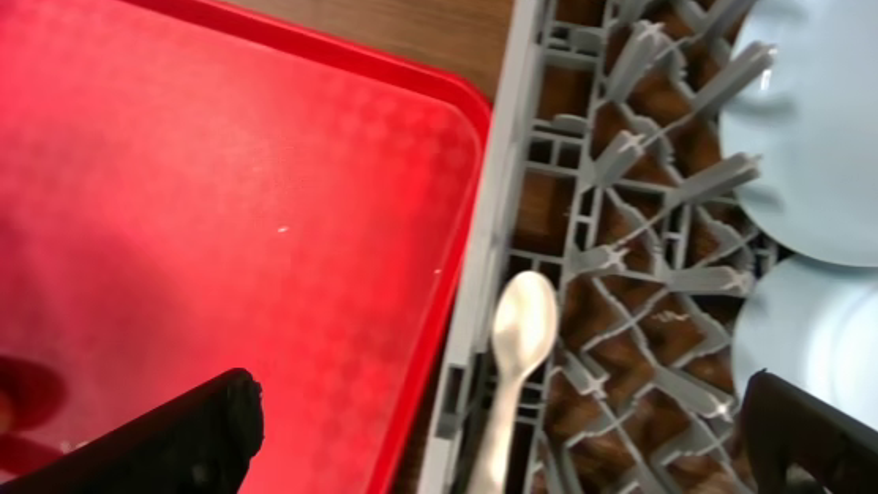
finger-to-plate at (x=872, y=120) gap ... 225 mm
forward reach from fingertips to the red tray at (x=240, y=157) ... 232 mm
the red tray at (x=240, y=157) left-right relation to gripper ... left
